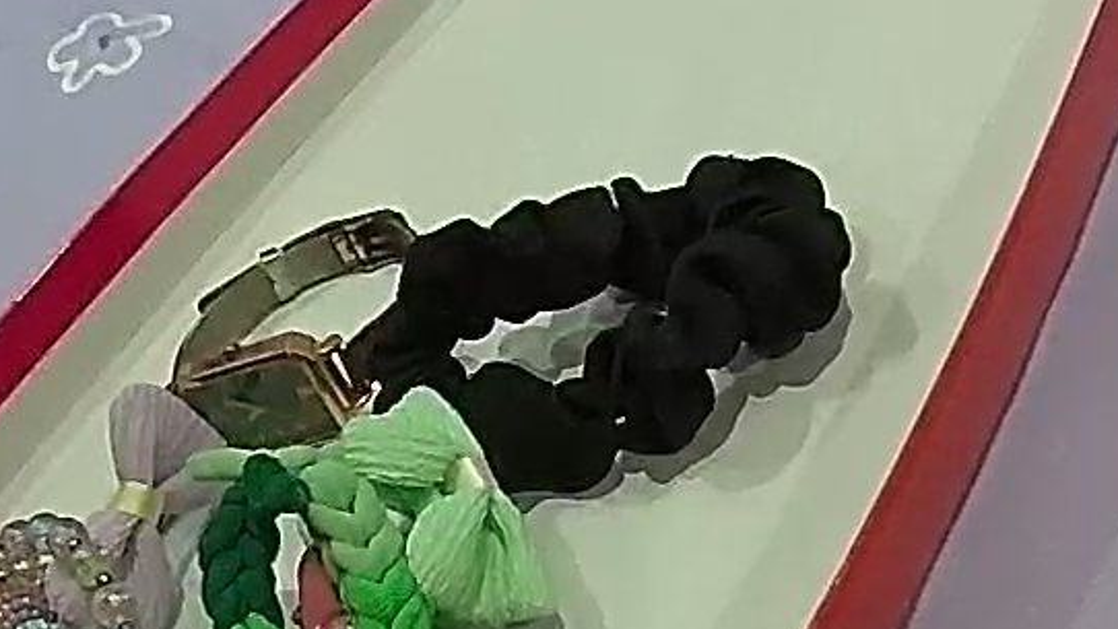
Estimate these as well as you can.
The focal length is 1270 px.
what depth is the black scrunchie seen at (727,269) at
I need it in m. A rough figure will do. Roughly 0.20 m.
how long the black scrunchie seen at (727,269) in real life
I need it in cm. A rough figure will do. Best guess, 8 cm.
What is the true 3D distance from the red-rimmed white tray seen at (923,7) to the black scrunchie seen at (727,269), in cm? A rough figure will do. The distance is about 10 cm.
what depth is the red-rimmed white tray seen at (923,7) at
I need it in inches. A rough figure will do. Approximately 10 in.
